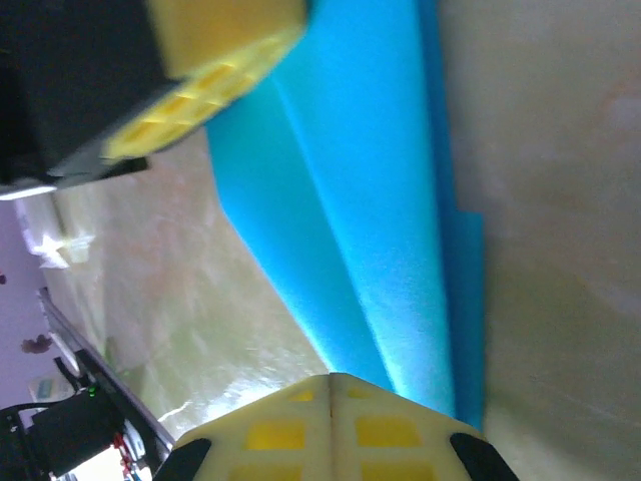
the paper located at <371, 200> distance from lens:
99 mm
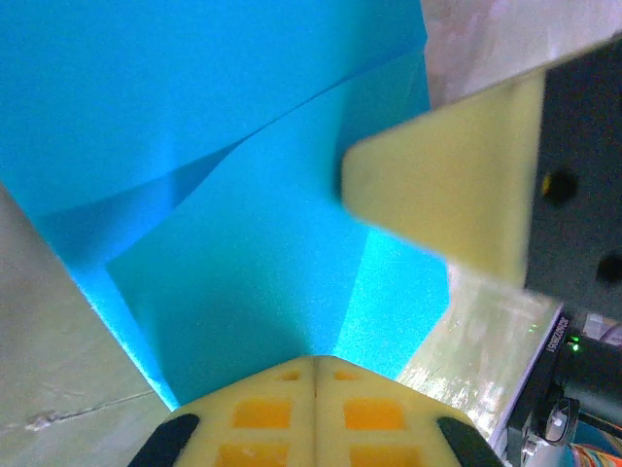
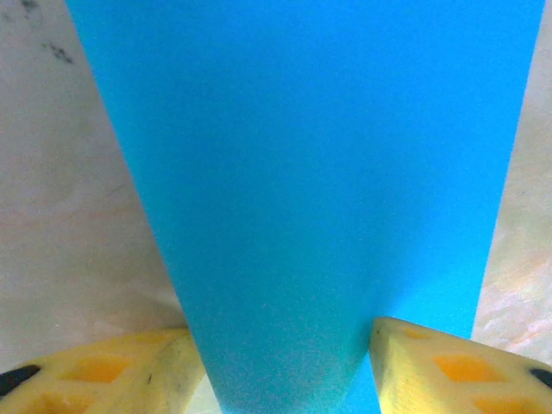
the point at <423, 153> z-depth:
71 mm
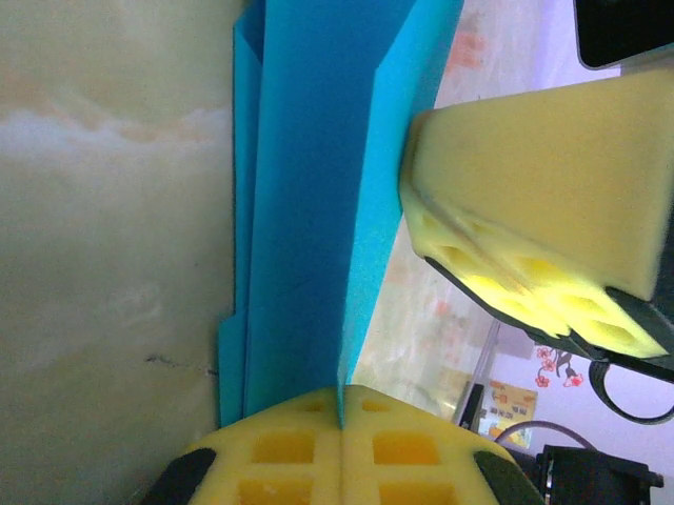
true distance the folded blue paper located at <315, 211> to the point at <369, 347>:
83 mm
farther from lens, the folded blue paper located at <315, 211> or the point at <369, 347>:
the point at <369, 347>
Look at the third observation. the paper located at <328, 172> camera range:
65 mm
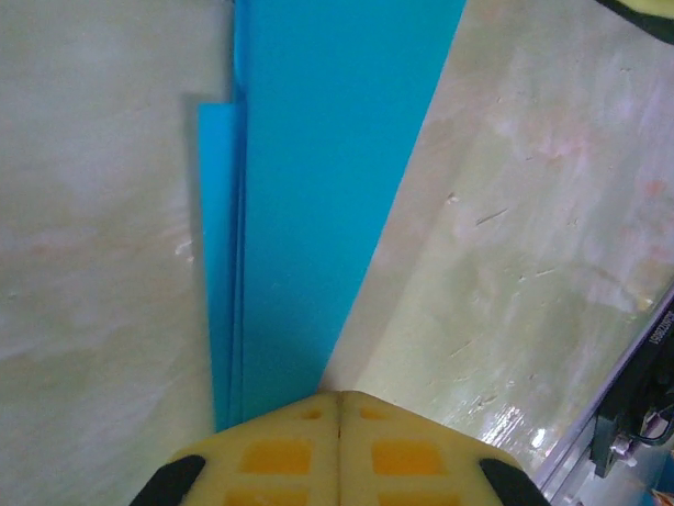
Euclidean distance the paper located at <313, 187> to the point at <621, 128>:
150 mm
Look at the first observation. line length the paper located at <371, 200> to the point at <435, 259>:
22 mm
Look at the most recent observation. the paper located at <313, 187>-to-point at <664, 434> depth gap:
217 mm
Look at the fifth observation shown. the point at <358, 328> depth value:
92 mm
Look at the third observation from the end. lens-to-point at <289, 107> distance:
57 mm
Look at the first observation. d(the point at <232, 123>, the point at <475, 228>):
87 mm
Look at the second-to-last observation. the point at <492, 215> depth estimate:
66 mm
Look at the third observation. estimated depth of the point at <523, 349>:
132 mm
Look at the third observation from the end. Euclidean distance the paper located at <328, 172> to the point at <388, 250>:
28 mm
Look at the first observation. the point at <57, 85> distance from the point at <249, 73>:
45 mm
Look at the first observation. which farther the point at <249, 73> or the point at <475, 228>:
the point at <249, 73>
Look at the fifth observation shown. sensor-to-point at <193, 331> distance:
67 mm
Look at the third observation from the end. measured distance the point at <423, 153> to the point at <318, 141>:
25 mm
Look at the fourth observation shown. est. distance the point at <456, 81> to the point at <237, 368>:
164 mm
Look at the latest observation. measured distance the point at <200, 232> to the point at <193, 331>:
16 mm
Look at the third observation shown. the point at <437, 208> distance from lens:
79 mm
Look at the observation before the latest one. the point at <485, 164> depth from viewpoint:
66 mm
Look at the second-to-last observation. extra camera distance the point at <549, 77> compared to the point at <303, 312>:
471 mm
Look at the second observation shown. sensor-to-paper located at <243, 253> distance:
73 mm
